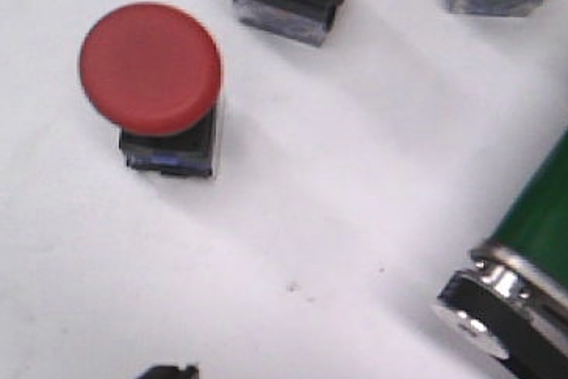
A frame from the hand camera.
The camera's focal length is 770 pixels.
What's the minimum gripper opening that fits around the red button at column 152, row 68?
Around 3.7 cm, I'd say.

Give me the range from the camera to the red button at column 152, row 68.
21.3 cm from the camera.

